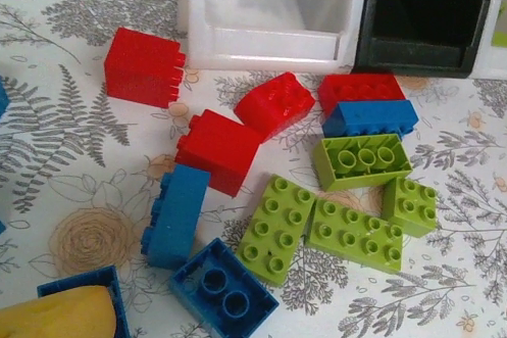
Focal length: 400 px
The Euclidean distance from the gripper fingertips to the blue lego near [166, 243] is 12 centimetres.
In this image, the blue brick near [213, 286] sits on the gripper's left.
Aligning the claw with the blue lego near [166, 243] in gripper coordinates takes 7 centimetres left and 5 centimetres down.
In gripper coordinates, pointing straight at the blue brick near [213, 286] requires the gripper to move down.
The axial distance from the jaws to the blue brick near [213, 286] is 9 centimetres.
